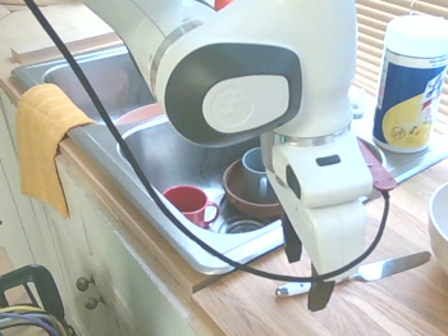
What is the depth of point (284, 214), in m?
0.593
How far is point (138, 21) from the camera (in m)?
0.447
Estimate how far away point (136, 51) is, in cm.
45.5
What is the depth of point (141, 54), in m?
0.449
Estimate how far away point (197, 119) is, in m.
0.382
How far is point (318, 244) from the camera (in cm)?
44.1
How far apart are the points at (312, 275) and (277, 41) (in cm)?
24.3
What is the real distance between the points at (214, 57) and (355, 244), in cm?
20.3
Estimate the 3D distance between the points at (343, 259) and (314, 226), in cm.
4.5
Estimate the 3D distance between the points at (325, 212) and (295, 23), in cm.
15.6
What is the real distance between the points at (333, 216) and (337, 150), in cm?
5.9
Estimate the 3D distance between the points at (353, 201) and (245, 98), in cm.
13.7
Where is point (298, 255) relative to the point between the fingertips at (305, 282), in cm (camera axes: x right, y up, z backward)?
-0.4, 2.8, -2.9
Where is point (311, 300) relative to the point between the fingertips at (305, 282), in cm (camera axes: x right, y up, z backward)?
0.0, -0.9, 5.7
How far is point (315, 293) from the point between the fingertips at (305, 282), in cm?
6.6
